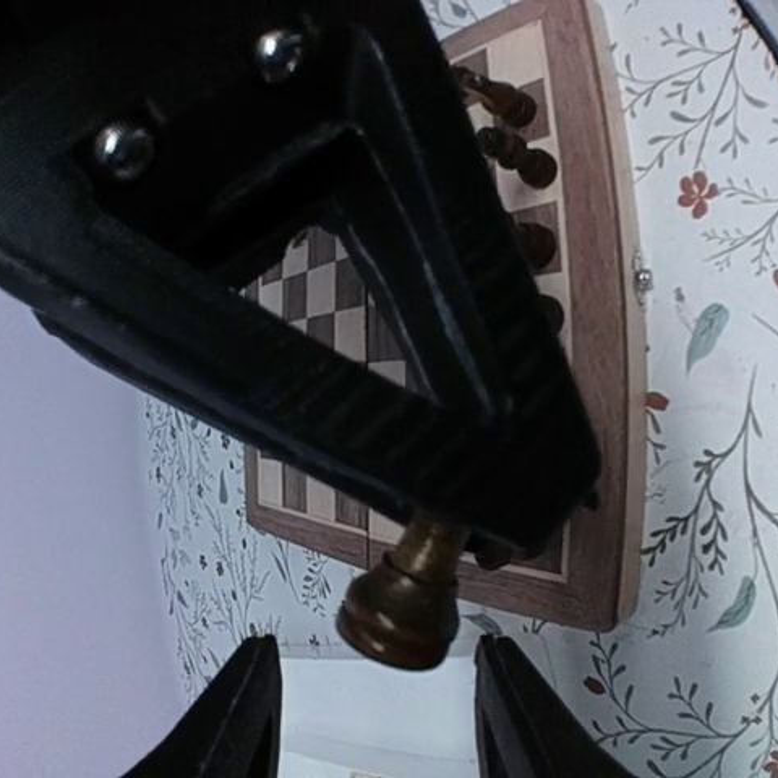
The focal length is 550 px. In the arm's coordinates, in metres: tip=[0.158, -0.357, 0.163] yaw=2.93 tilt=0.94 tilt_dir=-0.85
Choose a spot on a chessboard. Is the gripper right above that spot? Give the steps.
Chessboard: pixel (540, 47)
Where the gripper would land: (665, 525)
Gap right in the picture: about -0.030 m
Gap up in the picture: about 0.211 m
Picture right, in the arm's axes = (cos(yaw), sin(yaw)) = (cos(2.93), sin(2.93)) = (-0.978, 0.210)
Picture up, in the arm's axes = (-sin(yaw), cos(yaw)) = (-0.210, -0.978)
Move = gap right * picture right + gap up * picture up = -0.030 * (-0.978, 0.210) + 0.211 * (-0.210, -0.978) = (-0.015, -0.213) m
New position = tip + move = (0.158, -0.357) + (-0.015, -0.213) = (0.143, -0.570) m
Length of the move = sqrt((-0.015)^2 + (-0.213)^2) = 0.214 m
Lined up (within 0.02 m)? 0.214 >= 0.02, so no
